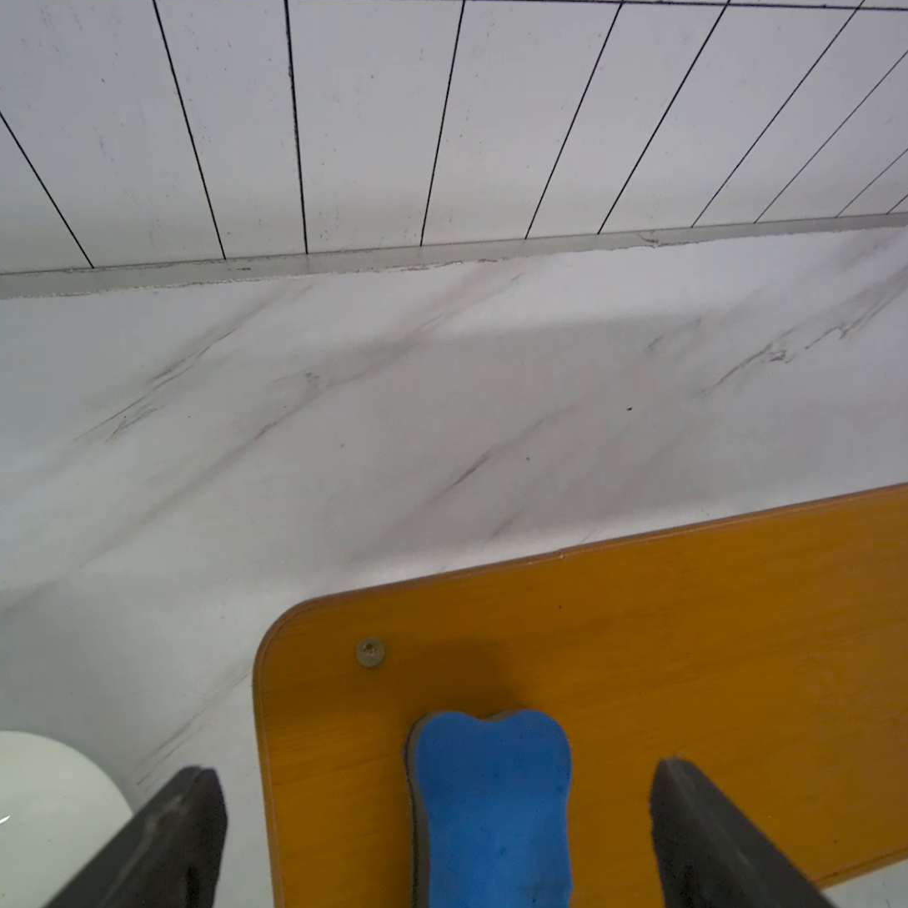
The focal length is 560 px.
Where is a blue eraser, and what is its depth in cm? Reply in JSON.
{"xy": [489, 769], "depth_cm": 12.8}
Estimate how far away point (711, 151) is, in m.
0.358
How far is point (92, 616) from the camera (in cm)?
26.8
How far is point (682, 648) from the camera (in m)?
0.162
